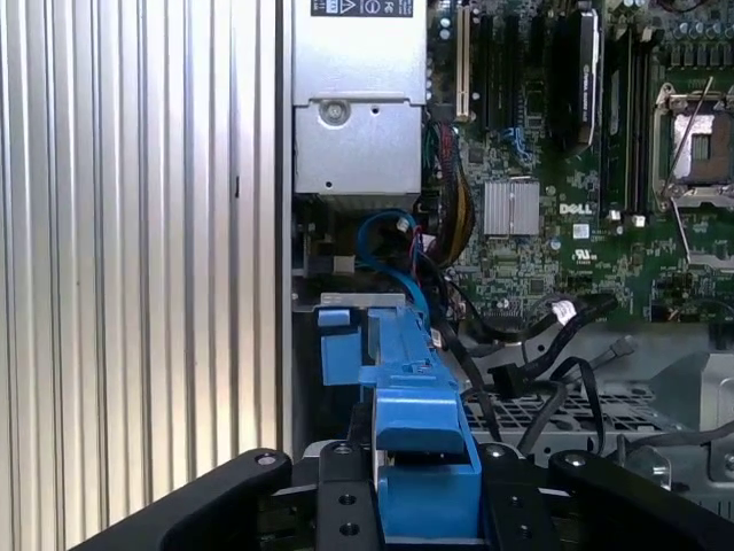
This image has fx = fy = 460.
**Question:** If I drew a straight line from the bright blue carrier at (423, 441) to the spot at pixel (237, 71), how long would it be, in meters? Digits only.
**Answer:** 0.374

**Question:** Given the bright blue carrier at (423, 441) and the spot at pixel (237, 71), return the one farther from the camera.
**Answer:** spot at pixel (237, 71)

**Question:** Please compare the spot at pixel (145, 359) and the spot at pixel (427, 449) and say which is nearer to the camera.
**Answer:** spot at pixel (427, 449)

**Question:** For this image, determine the depth of the spot at pixel (157, 292). Give it in meters. Digits only.
**Answer:** 0.393

